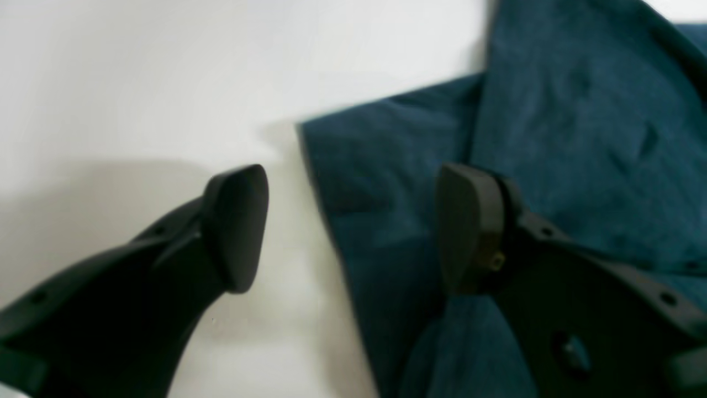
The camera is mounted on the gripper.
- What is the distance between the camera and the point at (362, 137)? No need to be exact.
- The depth of the point at (362, 137) is 14 centimetres.
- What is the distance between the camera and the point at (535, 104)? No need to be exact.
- The depth of the point at (535, 104) is 14 centimetres.
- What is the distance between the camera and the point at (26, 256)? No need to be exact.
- The depth of the point at (26, 256) is 14 centimetres.
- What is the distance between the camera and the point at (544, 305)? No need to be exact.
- The depth of the point at (544, 305) is 7 centimetres.
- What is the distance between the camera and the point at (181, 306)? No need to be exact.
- The depth of the point at (181, 306) is 7 centimetres.
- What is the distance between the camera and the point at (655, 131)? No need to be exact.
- The depth of the point at (655, 131) is 14 centimetres.
